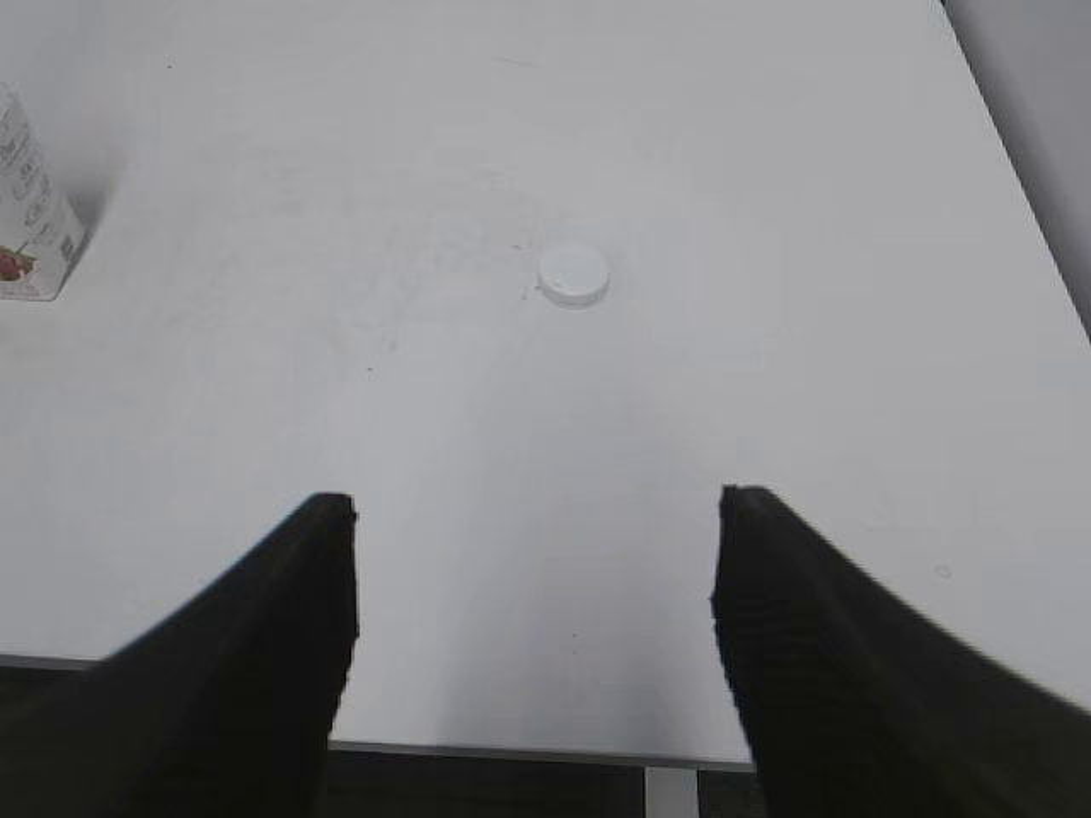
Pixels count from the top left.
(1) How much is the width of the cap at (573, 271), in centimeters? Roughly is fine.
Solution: 4 cm.
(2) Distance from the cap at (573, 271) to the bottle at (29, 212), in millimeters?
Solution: 274 mm.
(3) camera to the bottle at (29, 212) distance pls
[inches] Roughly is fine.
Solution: 16 in.
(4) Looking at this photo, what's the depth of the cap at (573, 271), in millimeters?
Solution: 468 mm.
